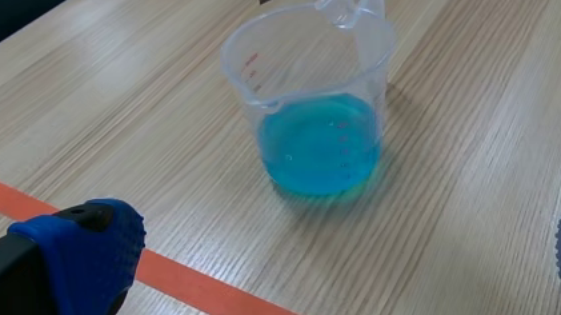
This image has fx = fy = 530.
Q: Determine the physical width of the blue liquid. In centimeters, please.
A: ~6.8 cm
